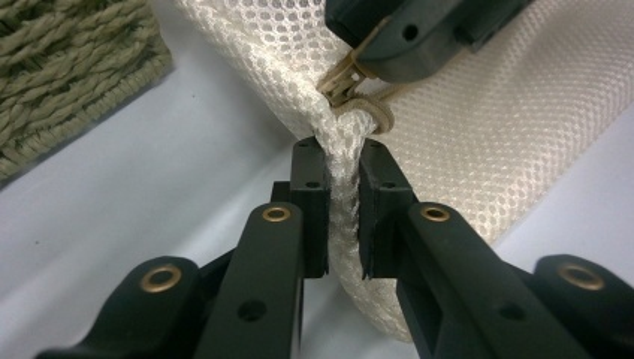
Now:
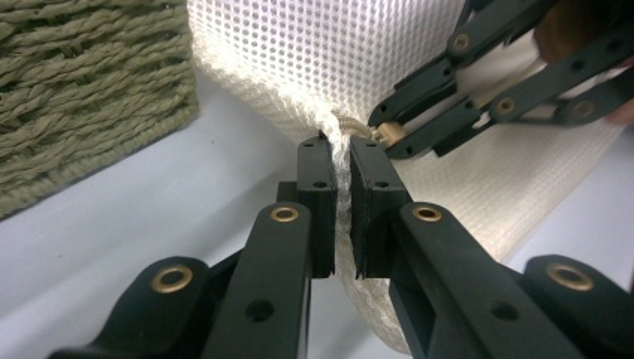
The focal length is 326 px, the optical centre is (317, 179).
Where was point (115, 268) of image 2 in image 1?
[100, 249]
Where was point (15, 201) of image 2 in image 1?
out of view
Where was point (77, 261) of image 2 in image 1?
[56, 245]
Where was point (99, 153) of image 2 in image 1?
[60, 122]
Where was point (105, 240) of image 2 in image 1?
[84, 219]
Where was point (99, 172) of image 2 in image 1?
[69, 145]
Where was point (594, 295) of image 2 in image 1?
on the gripper
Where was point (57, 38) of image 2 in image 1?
out of view
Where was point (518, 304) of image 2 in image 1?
on the gripper
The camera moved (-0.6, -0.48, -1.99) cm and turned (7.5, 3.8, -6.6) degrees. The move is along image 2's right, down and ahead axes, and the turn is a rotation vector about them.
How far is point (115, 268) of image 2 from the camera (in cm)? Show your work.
In image 1: (100, 249)
Lens distortion: small
With the camera's turn undone = (100, 249) rotated by (-7.5, -3.8, 6.6) degrees = (49, 271)
Parallax in x = 49 - 115 = -66 px
Pixels from centre = 49 - 317 = -268 px
Depth = (focal length * move right - pixels from centre * move ahead) / parallax = (326 * (-0.6) - (-268) * (-1.99)) / (-66) = (-195.6 - 533.32) / (-66) = -728.92 / (-66) = 11.0 cm
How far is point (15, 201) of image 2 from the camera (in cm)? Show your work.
In image 1: out of view, so can't triangulate
Depth by eye ~ 10.6 cm
